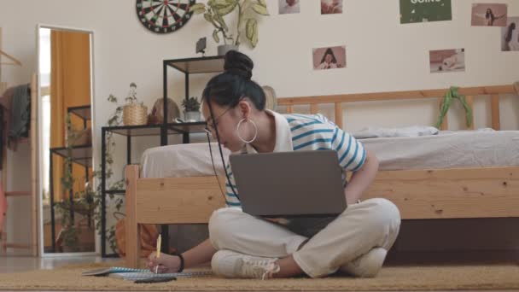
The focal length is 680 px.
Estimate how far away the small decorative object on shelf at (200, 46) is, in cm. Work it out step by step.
Edge pixels: (203, 36), (202, 55)
True size ≈ 9.8 cm
Size in the image = √((203 − 202)² + (55 − 36)²) = 19 px
Distance = focal length × true size / size in the image = 680 × 9.8 / 19 = 350.7 cm
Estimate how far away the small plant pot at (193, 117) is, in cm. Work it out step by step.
Edge pixels: (183, 117), (200, 116)
True size ≈ 8.6 cm
Size in the image = √((200 − 183)² + (117 − 116)²) = 17 px
Distance = focal length × true size / size in the image = 680 × 8.6 / 17 = 344.0 cm
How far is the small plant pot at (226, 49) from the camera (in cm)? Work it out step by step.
Edge pixels: (217, 49), (238, 49)
True size ≈ 11.0 cm
Size in the image = 238 − 217 = 21 px
Distance = focal length × true size / size in the image = 680 × 11.0 / 21 = 356.2 cm
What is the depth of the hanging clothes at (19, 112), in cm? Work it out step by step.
Edge pixels: (17, 86), (15, 148)
True size ≈ 36.0 cm
Size in the image = √((17 − 15)² + (148 − 86)²) = 62 px
Distance = focal length × true size / size in the image = 680 × 36.0 / 62 = 394.8 cm
